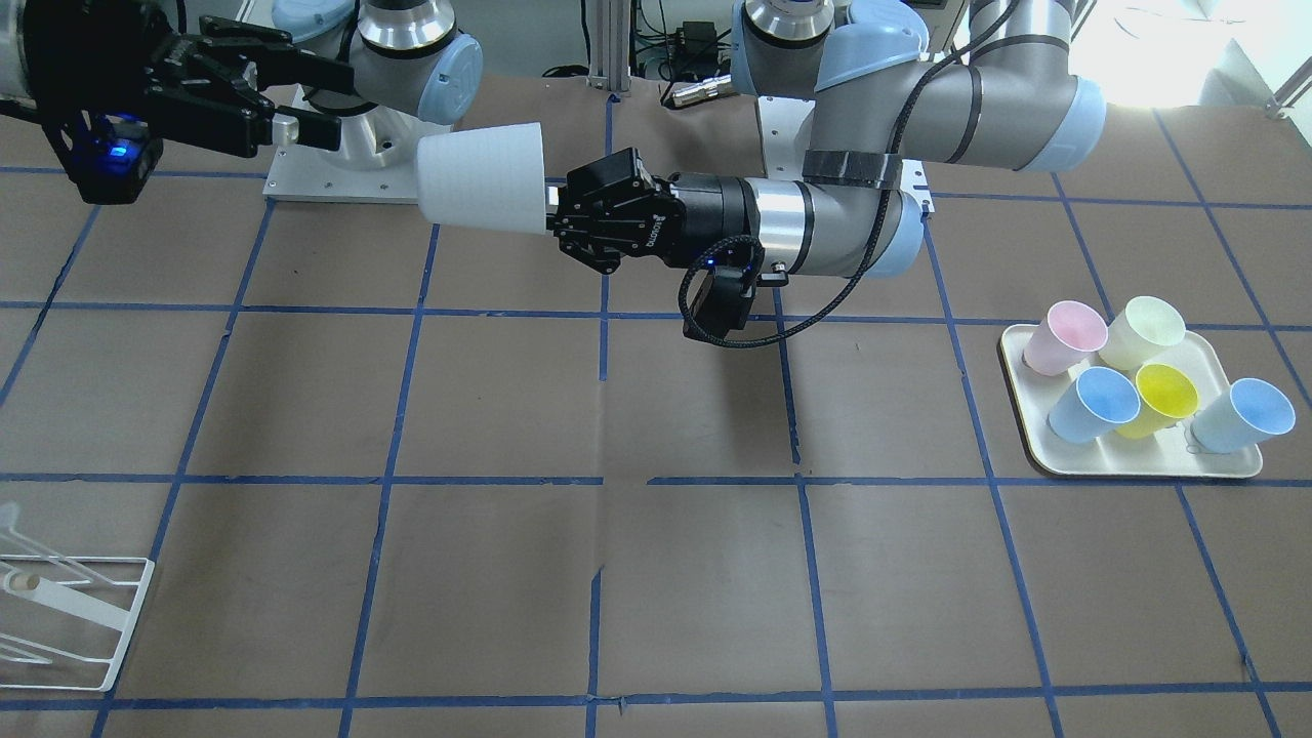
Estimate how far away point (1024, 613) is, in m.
0.798
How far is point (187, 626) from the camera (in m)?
0.746
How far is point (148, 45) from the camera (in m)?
0.439
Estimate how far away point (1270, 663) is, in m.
0.782
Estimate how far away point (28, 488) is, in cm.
81.1
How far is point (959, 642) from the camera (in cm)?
77.6
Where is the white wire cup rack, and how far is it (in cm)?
(66, 621), 74.4 cm
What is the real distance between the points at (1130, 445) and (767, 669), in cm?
55.3
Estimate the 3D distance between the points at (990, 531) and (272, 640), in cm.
80.5
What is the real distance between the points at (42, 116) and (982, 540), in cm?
93.4
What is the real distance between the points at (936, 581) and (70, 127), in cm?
88.0
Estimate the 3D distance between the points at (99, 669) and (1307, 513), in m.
1.368
